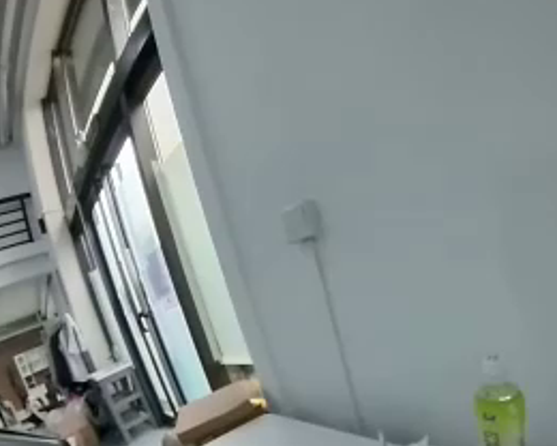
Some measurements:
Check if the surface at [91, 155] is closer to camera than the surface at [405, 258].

Nope.

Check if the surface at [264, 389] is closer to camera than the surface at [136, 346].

Yep.

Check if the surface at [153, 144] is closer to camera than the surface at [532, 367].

Nope.

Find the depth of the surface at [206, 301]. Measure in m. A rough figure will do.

Its depth is about 1.8 m.

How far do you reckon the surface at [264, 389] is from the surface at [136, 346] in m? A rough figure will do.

Just about 2.3 m.

